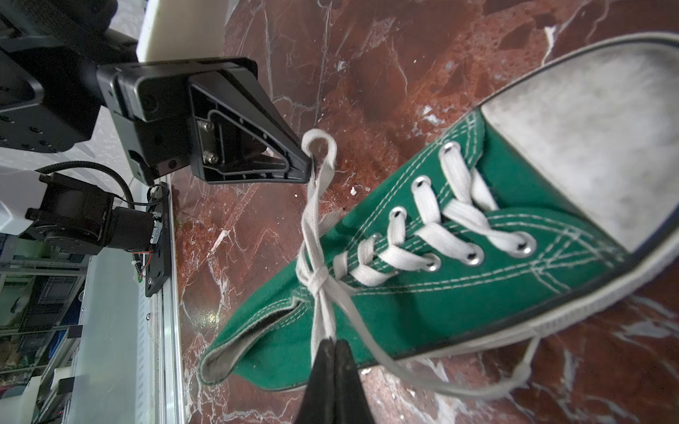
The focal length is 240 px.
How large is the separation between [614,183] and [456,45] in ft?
0.42

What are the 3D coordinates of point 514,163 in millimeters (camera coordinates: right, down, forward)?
(71, -18, 92)

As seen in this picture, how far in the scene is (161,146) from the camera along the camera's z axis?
144 mm

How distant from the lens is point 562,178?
0.272 feet

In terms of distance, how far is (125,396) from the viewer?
14.25 inches

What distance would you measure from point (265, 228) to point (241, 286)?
2.45 inches

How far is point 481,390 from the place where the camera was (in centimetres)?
11.4

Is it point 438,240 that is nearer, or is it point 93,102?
point 438,240

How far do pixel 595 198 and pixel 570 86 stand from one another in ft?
0.13

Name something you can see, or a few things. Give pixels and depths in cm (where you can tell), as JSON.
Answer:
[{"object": "white laces", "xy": [436, 236]}, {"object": "knot", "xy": [318, 281], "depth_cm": 10.8}]

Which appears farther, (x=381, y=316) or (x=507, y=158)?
(x=381, y=316)

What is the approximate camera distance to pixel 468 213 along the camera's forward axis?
96 mm

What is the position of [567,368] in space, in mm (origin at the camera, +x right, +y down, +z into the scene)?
(98, 60, 99)

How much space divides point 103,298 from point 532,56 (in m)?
0.82

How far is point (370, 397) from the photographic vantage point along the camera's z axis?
14.5cm

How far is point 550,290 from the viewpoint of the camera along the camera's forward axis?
87 millimetres

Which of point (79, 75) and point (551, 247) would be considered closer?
point (551, 247)

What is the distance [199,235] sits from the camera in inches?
13.14
